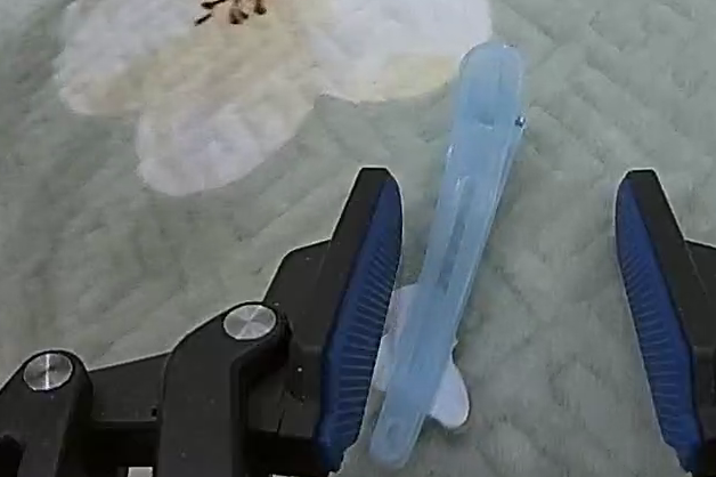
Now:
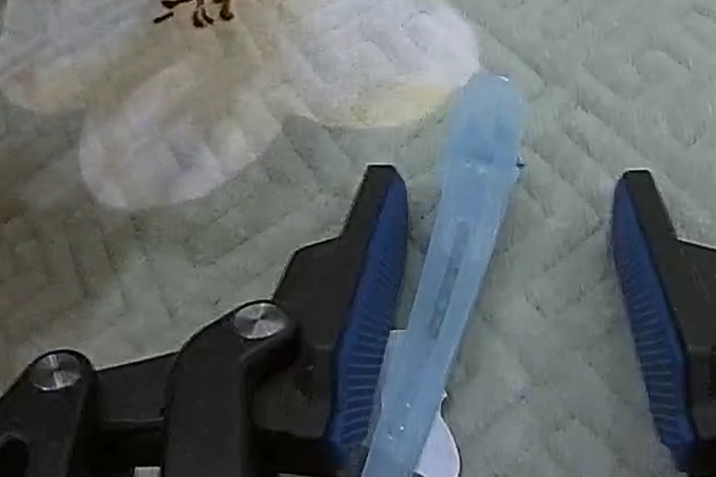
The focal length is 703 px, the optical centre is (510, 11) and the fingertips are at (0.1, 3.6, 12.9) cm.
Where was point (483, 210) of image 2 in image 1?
[488, 168]
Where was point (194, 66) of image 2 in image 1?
[233, 60]
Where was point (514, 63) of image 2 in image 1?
[526, 28]
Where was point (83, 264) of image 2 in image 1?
[143, 246]
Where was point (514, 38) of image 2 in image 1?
[526, 3]
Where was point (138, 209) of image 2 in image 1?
[188, 193]
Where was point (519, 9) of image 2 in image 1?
out of view
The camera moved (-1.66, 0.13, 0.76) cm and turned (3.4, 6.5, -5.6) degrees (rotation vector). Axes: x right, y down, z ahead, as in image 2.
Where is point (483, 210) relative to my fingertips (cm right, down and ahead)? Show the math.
In image 1: (488, 168)
Lens distortion: small
Without the rotation = (488, 168) rotated by (-3.4, -6.5, 5.6) degrees = (389, 208)
Parallax in x = 389 - 483 = -94 px
Pixels from centre = 389 - 510 = -121 px
Depth = (focal length * move right - pixels from centre * move ahead) / parallax = (703 * (-1.66) - (-121) * 0.76) / (-94) = (-1166.98 - (-91.96)) / (-94) = -1075.02 / (-94) = 11.4 cm
Right of the camera ≈ -0.5 cm
Down from the camera ≈ 3.4 cm
From the fingertips = (right, down, depth) - fingertips = (-0.5, 3.4, 11.4) - (0.1, 3.6, 12.9) = (-0.6, -0.2, -1.5) cm
Would closing now pinch that exact spot? yes
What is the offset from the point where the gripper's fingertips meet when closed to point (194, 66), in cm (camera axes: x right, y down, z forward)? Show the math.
In image 1: (233, 60)
Lens distortion: too large to triangulate
Depth by eye ≈ 15.1 cm
Right of the camera ≈ -7.3 cm
Down from the camera ≈ 1.3 cm
From the fingertips = (right, down, depth) - fingertips = (-7.3, 1.3, 15.1) - (0.1, 3.6, 12.9) = (-7.4, -2.3, 2.2) cm
Would closing now pinch that exact spot? no
